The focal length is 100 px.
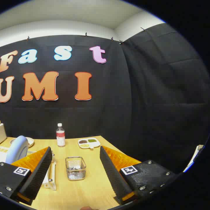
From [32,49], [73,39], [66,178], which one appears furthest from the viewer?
[73,39]

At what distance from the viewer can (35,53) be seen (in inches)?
25.59

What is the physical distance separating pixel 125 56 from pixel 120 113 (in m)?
0.753

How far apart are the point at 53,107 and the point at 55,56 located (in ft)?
1.933

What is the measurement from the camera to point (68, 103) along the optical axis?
78.6cm

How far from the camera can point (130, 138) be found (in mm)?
950

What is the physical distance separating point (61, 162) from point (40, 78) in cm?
78.5

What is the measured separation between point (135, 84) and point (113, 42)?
2.242 ft

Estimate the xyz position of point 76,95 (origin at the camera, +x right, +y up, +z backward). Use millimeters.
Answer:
(-250, 95, -812)

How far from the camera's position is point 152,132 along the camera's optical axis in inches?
30.47

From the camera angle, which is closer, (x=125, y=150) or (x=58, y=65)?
(x=58, y=65)

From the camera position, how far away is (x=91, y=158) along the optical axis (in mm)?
429

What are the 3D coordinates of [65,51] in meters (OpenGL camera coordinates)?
(-0.354, 0.645, -0.776)

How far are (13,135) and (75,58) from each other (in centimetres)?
110.3

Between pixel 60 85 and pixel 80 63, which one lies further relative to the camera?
pixel 80 63

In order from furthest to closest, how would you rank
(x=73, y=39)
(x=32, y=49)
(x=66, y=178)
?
1. (x=73, y=39)
2. (x=32, y=49)
3. (x=66, y=178)

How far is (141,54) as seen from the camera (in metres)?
0.831

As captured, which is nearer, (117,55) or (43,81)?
(43,81)

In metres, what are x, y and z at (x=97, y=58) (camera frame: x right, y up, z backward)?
(-0.038, 0.569, -0.909)

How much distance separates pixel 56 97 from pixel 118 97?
57.9 cm

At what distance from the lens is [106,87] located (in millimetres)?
929

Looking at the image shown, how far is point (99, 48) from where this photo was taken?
3.037 ft

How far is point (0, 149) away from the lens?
25.0 centimetres
